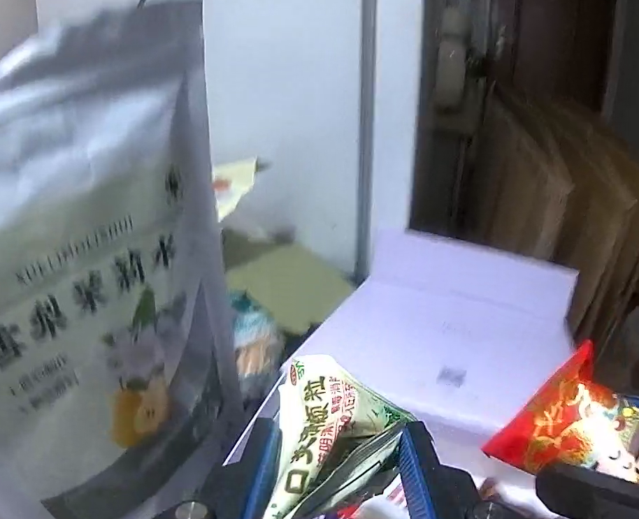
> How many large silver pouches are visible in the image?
One pouch
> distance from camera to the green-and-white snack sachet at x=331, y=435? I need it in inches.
4.0
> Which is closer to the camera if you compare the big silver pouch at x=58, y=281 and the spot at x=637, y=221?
big silver pouch at x=58, y=281
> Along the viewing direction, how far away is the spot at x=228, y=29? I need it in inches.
15.7
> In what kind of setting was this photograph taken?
It was taken indoors, in a cluttered space with a pale wall and flat brown panels leaning in the background.
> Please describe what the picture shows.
A gripper with blue-lined jaws is at a green-and-white packet in front of an open white box, with a large silver pouch on the left and a shiny red packet on the right.
